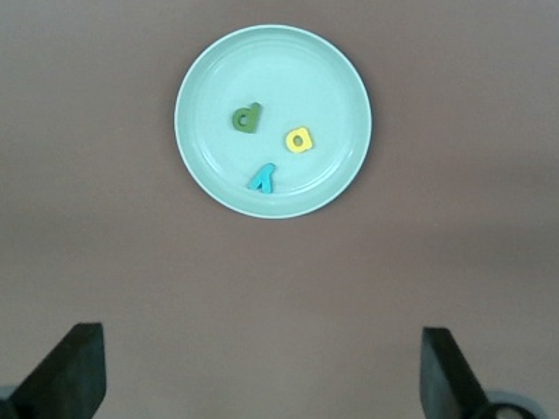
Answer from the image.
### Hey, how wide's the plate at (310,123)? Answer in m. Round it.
Approx. 0.20 m.

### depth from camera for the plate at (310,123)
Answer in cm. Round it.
Approx. 56 cm.

